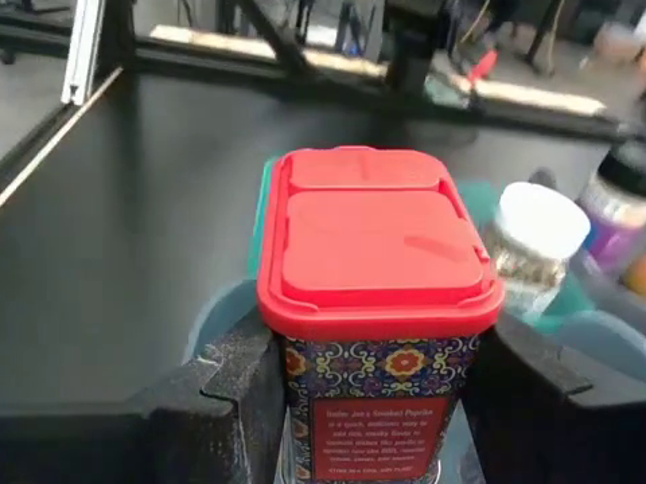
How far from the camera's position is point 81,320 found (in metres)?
0.252

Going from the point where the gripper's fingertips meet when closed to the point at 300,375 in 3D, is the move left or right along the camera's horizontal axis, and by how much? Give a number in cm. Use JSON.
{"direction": "left", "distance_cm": 1.8}

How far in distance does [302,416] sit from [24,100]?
245.3 centimetres

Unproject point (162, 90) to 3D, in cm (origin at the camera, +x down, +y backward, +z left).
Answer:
(-17.0, -49.3, 18.0)

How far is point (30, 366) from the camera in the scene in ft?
0.742

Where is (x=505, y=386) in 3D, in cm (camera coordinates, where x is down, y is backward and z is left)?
(2.5, -7.4, -3.1)

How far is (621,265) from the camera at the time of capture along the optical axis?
0.357 m

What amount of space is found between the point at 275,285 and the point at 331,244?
1.3 cm

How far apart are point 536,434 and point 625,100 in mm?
4429

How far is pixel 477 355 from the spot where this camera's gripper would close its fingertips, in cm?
3.0

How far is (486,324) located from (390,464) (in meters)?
0.049

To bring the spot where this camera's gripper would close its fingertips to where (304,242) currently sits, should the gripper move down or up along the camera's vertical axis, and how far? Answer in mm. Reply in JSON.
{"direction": "up", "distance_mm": 18}

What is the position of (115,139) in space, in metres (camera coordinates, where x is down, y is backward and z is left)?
(-0.094, -0.401, 0.188)

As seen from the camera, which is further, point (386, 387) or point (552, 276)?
point (552, 276)

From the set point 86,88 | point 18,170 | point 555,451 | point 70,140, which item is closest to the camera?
point 555,451

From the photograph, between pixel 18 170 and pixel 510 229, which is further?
pixel 18 170

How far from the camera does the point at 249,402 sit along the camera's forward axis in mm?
66

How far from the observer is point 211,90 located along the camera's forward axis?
51.7 centimetres

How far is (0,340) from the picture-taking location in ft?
0.768

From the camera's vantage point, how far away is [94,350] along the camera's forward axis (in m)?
0.239

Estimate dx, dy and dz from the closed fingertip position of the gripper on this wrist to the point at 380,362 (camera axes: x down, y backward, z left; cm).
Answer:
(0.5, 2.6, 0.3)

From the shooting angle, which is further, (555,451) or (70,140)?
(70,140)

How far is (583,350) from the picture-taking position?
20.7 centimetres

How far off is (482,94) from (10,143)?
183.5cm

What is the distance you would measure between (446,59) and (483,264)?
557mm

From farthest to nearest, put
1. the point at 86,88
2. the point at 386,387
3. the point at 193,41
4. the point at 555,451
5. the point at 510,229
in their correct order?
the point at 193,41 > the point at 86,88 > the point at 510,229 > the point at 386,387 > the point at 555,451

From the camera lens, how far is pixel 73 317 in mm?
252
